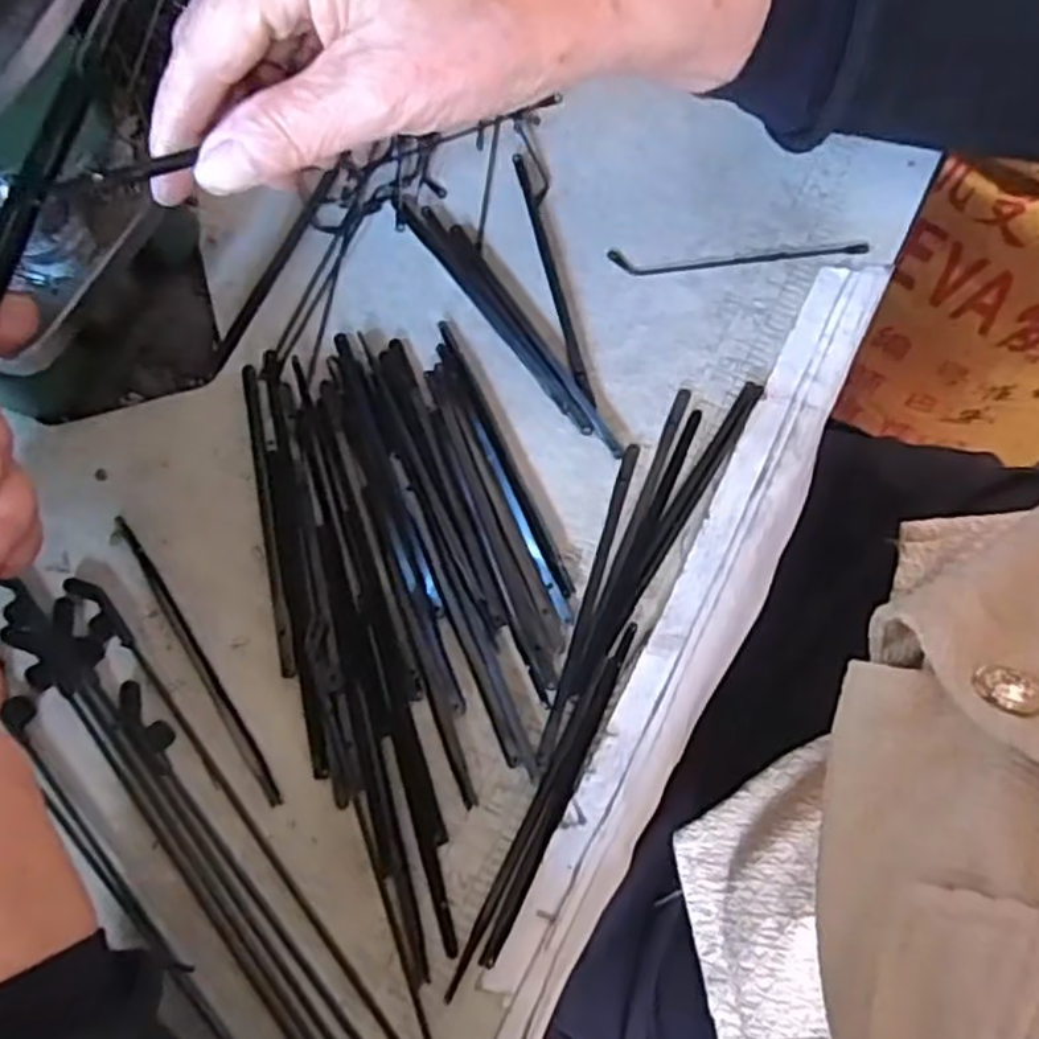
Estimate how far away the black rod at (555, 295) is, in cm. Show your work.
Edges: (523, 157), (592, 405)
Actual span ≈ 8.7 cm
Span in pixels = √((592 − 523)² + (405 − 157)²) = 257 px
Focal length ≈ 880 px
Distance from the camera = focal length × actual span ÷ span in pixels = 880 × 8.7 ÷ 257 = 29.8 cm
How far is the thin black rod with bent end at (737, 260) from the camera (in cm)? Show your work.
Edges: (611, 261), (868, 253)
Actual span ≈ 8.7 cm
Span in pixels = √((868 − 611)² + (261 − 253)²) = 257 px
Distance from the camera = focal length × actual span ÷ span in pixels = 880 × 8.7 ÷ 257 = 29.8 cm
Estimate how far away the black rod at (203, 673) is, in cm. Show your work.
Edges: (118, 516), (279, 803)
Actual span ≈ 9.7 cm
Span in pixels = √((279 − 118)² + (803 − 516)²) = 329 px
Distance from the camera = focal length × actual span ÷ span in pixels = 880 × 9.7 ÷ 329 = 25.9 cm
